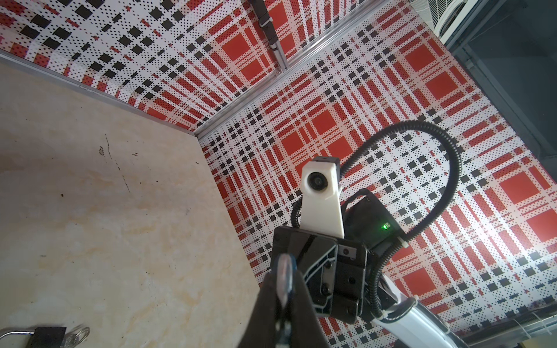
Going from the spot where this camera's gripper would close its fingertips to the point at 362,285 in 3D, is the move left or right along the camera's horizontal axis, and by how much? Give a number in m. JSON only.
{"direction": "right", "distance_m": 0.077}

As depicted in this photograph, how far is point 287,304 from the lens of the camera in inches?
2.88

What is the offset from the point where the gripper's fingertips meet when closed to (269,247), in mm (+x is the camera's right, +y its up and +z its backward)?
(-50, -225, -670)

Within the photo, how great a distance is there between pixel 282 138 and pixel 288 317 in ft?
2.404

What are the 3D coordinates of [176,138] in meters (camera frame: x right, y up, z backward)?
(-0.372, 0.110, -0.684)

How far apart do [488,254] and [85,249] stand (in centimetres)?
97.7

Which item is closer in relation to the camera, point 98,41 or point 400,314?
point 400,314

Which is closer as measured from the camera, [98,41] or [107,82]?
[98,41]

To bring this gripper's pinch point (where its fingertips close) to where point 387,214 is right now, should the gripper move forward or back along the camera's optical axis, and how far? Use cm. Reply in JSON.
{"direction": "forward", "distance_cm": 15.7}

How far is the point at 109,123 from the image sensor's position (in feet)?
1.557

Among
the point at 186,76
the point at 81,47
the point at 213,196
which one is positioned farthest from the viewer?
the point at 213,196

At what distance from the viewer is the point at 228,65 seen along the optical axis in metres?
0.654

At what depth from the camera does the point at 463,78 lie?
631 mm

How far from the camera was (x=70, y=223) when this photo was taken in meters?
0.319

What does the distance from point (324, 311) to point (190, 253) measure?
1.410 feet

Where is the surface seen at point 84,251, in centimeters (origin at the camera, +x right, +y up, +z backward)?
(-32.1, -12.0, -31.7)

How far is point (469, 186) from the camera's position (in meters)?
0.606

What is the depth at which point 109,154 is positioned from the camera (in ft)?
1.430

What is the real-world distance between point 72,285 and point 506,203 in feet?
3.337

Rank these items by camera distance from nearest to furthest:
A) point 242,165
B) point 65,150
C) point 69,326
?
point 69,326, point 65,150, point 242,165

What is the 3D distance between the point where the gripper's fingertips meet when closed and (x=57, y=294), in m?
0.372

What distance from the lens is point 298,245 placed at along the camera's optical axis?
0.190 metres

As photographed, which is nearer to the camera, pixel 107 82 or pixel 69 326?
pixel 69 326

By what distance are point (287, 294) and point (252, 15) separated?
656 mm

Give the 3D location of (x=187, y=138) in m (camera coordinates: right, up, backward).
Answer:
(-0.363, 0.120, -0.744)

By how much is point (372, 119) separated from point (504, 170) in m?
0.400

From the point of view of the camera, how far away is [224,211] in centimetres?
72.4
